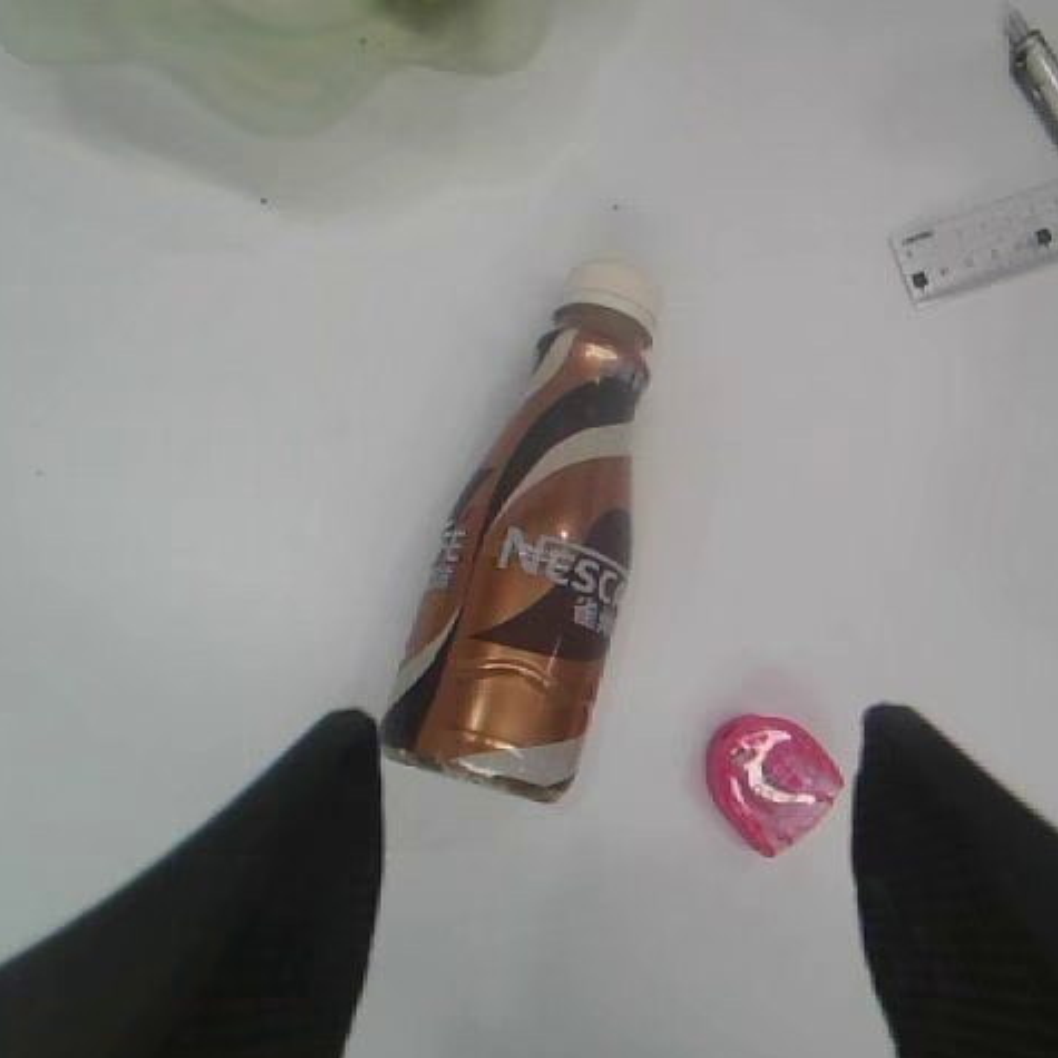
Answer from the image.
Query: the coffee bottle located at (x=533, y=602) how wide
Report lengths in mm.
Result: For the coffee bottle located at (x=533, y=602), the width is 52 millimetres.
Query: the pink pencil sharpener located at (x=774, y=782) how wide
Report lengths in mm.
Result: For the pink pencil sharpener located at (x=774, y=782), the width is 42 millimetres.
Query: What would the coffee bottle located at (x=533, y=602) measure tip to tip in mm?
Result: The maximum extent of the coffee bottle located at (x=533, y=602) is roughly 162 millimetres.
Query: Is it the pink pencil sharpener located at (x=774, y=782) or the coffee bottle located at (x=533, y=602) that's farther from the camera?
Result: Between the pink pencil sharpener located at (x=774, y=782) and the coffee bottle located at (x=533, y=602), the greater distance from the camera belongs to the pink pencil sharpener.
